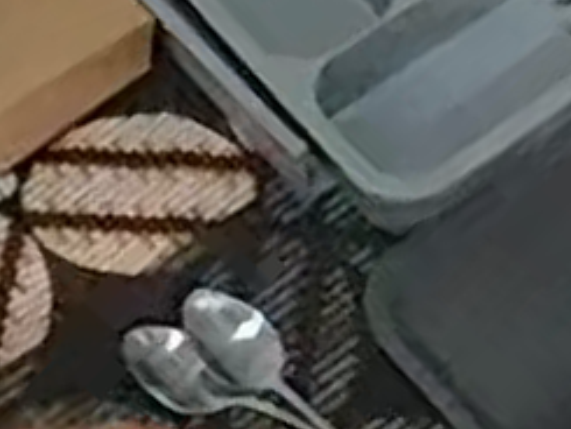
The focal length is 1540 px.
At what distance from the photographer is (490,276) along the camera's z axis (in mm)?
707

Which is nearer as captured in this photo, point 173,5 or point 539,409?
point 539,409

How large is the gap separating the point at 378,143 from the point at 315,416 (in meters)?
0.139

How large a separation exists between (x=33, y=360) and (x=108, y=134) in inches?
4.90

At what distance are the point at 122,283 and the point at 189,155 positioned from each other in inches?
2.96

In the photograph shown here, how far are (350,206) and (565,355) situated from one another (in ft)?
0.410

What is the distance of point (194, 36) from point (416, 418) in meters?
0.212

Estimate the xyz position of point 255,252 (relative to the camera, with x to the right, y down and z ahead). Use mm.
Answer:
(-14, 18, 734)

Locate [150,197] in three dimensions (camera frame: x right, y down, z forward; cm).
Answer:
(-6.4, -0.8, 75.5)

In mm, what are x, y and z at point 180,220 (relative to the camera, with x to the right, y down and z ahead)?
(-49, 3, 747)

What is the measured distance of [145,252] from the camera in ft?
2.426

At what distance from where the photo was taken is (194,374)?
0.695 metres

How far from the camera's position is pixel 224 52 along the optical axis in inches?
29.61

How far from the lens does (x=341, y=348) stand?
2.290ft

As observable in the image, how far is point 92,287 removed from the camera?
732 millimetres

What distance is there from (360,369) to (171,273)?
0.103 meters

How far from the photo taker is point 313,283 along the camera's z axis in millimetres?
716

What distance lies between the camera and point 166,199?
754mm

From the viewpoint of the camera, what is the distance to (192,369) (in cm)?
69.5

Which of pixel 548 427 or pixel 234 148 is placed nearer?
pixel 548 427
